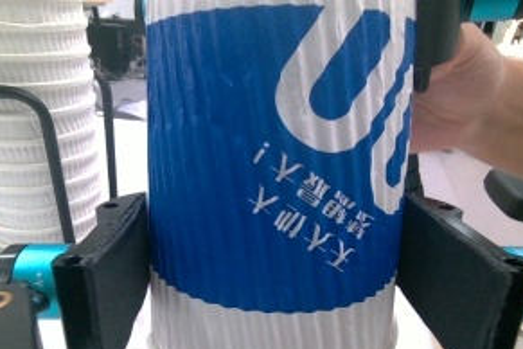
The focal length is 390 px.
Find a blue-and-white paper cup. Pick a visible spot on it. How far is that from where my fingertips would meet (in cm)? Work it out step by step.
Where the fingertips would meet: pixel (273, 237), depth: about 11.2 cm
Blue-and-white paper cup: pixel (281, 74), depth: about 6.6 cm
Ahead = object depth - fingertip depth = 6.6 - 11.2 = -4.6 cm
Right of the fingertips: about -0.3 cm
Down from the fingertips: about -3.0 cm
Total distance = sqrt(ahead^2 + right^2 + down^2) = sqrt((-4.6)^2 + (-0.3)^2 + (-3.0)^2) = 5.5 cm
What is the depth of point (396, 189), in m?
0.080
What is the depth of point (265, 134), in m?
0.068
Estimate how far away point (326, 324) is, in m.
0.077
